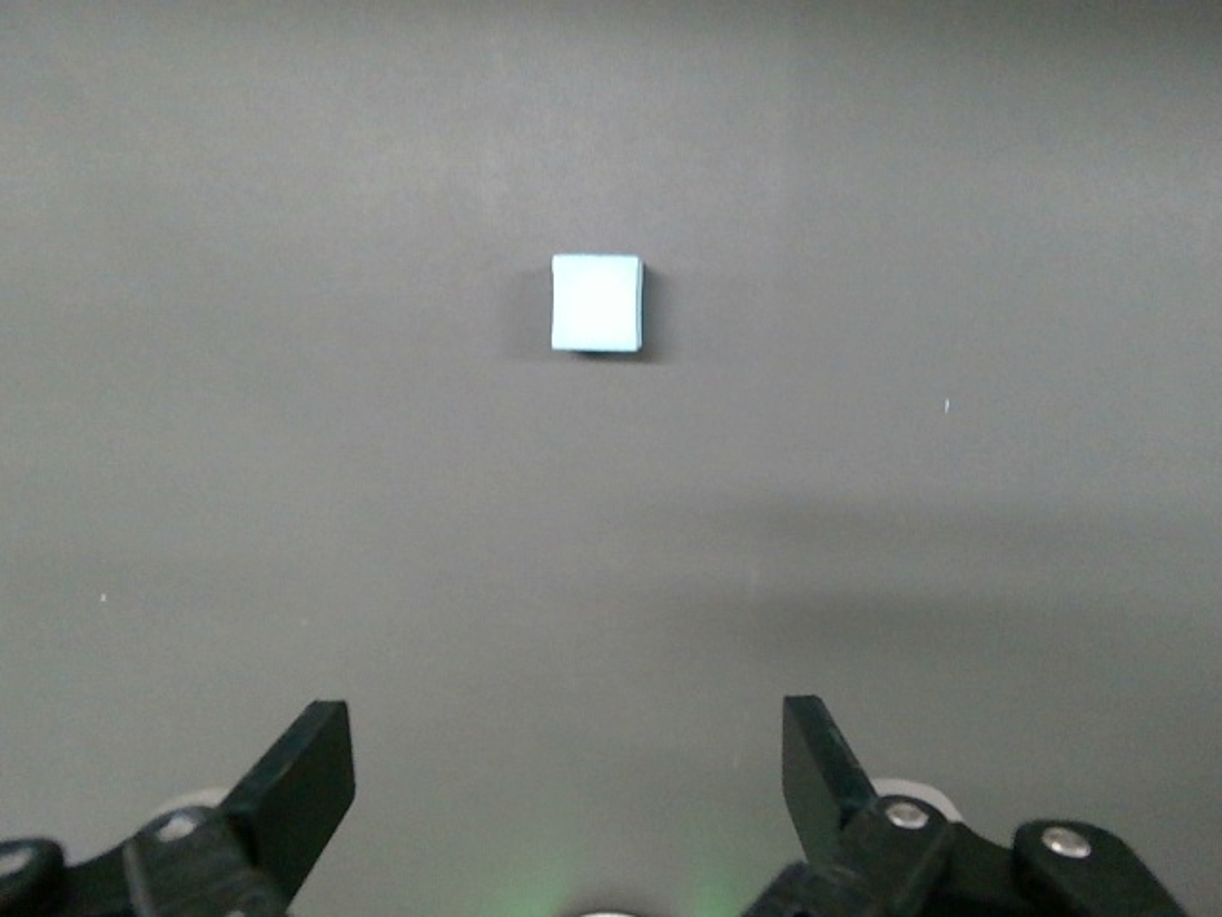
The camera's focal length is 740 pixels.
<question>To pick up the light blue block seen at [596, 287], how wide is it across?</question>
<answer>59 millimetres.</answer>
